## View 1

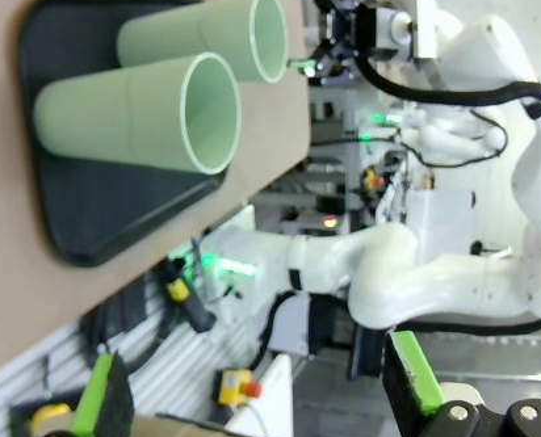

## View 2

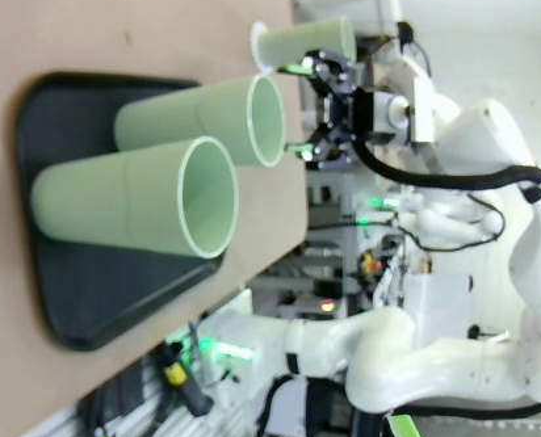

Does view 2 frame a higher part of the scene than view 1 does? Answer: Yes.
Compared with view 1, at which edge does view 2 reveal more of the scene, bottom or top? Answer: Top.
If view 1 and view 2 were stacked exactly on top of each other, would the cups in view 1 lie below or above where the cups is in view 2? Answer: Above.
